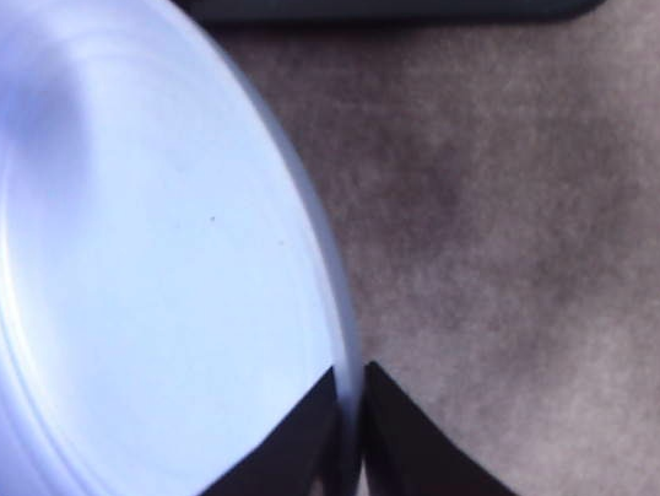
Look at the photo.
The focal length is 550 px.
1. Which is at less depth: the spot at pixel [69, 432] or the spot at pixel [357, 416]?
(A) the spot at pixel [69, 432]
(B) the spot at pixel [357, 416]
B
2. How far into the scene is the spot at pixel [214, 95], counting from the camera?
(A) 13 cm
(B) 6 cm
A
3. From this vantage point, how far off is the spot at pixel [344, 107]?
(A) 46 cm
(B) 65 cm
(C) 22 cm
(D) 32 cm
C
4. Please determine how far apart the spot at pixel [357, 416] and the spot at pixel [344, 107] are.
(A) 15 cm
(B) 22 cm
A
